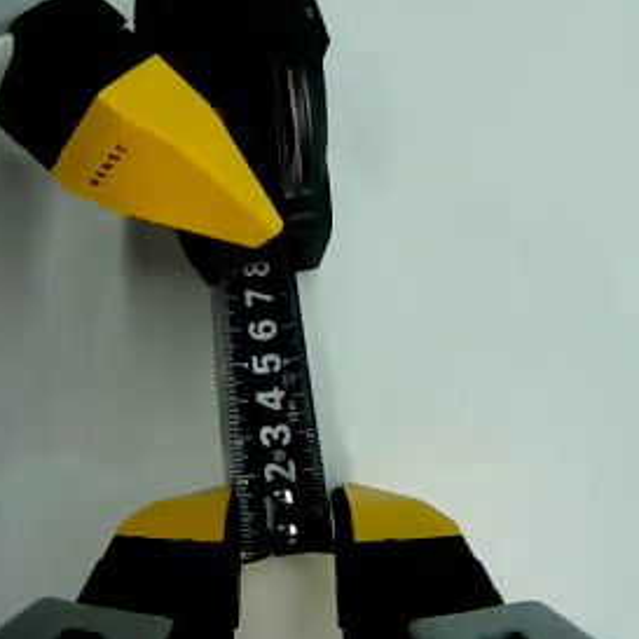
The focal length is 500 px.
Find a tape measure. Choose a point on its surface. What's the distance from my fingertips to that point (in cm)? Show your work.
Where the fingertips would meet: pixel (307, 482), depth: about 12.5 cm
Tape measure: pixel (272, 443), depth: about 11.9 cm
Forward = object depth - fingertip depth = 11.9 - 12.5 = -0.6 cm
Right of the fingertips: about -0.9 cm
Down from the fingertips: about -1.5 cm
Distance = sqrt(forward^2 + right^2 + down^2) = sqrt((-0.6)^2 + (-0.9)^2 + (-1.5)^2) = 1.8 cm
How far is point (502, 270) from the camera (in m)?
0.154
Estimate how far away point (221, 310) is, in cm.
13.8
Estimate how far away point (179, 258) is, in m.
0.162
